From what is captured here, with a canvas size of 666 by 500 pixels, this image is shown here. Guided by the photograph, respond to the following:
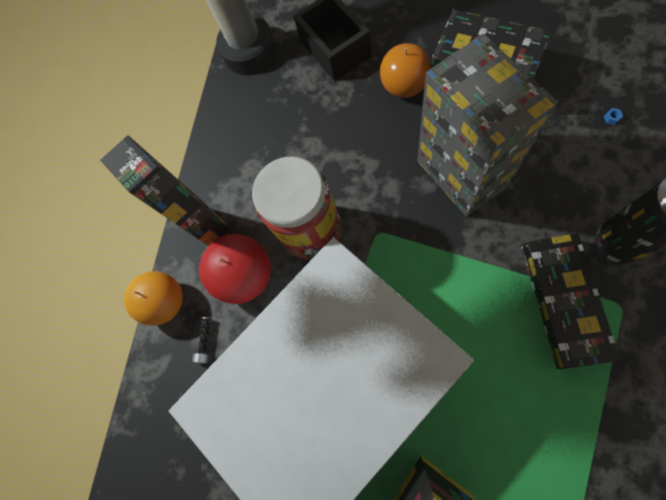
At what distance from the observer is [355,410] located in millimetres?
394

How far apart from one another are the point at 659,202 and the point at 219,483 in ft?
1.737

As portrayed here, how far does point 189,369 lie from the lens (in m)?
0.523

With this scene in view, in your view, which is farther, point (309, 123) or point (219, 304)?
point (309, 123)

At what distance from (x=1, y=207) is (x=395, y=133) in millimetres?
1599

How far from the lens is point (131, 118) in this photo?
5.099 ft

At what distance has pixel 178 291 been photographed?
1.703 ft

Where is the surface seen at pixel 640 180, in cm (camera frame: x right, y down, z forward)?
(37.0, -8.4, 50.8)

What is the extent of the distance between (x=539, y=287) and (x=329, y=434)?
0.278 meters

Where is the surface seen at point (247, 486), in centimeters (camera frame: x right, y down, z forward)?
(-7.9, 21.7, 38.9)

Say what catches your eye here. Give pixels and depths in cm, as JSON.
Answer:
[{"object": "box", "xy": [479, 122], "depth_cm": 37.0}]

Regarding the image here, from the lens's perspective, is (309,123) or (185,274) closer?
(185,274)

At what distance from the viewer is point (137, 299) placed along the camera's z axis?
492 mm

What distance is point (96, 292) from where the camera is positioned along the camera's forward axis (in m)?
1.378

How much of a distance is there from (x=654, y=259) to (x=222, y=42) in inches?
24.64

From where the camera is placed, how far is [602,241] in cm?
47.5

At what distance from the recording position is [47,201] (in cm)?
150.5
